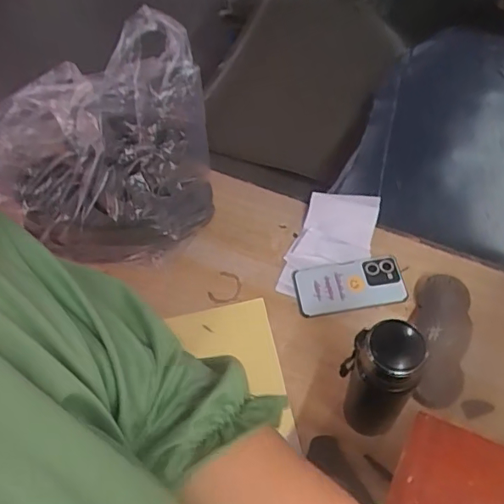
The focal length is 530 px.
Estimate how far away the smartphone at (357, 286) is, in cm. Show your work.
Edge pixels: (295, 294), (402, 276)
Real size parallel to the image plane ≈ 16.6 cm
Size in pixels = √((402 - 295)² + (294 - 276)²) = 109 px
Distance = focal length · real size / size in pixels = 530 · 16.6 / 109 = 80.7 cm
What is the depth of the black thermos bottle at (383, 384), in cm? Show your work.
Edge pixels: (408, 322), (353, 430)
Real size parallel to the image plane ≈ 14.5 cm
Size in pixels = √((408 - 353)² + (430 - 322)²) = 121 px
Distance = focal length · real size / size in pixels = 530 · 14.5 / 121 = 63.5 cm
